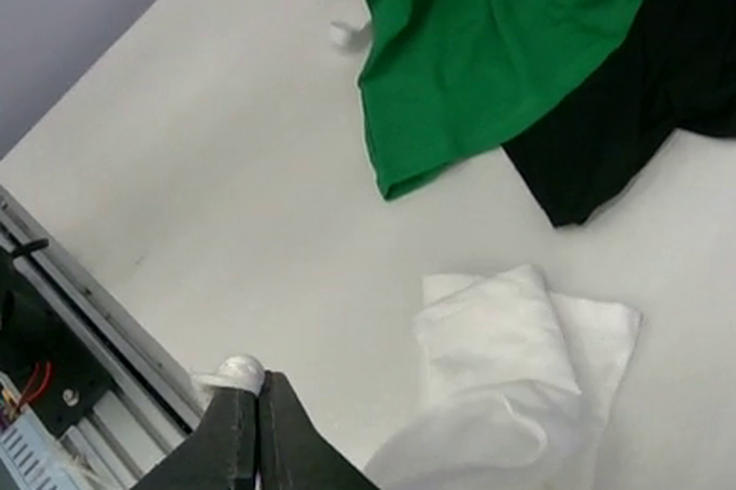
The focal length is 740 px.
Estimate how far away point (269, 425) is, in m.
0.109
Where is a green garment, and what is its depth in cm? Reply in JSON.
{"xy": [498, 10], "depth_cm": 56.9}
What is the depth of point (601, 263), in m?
0.497
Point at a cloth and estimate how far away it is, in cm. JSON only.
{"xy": [528, 363], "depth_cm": 48.6}
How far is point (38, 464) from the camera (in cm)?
61.5
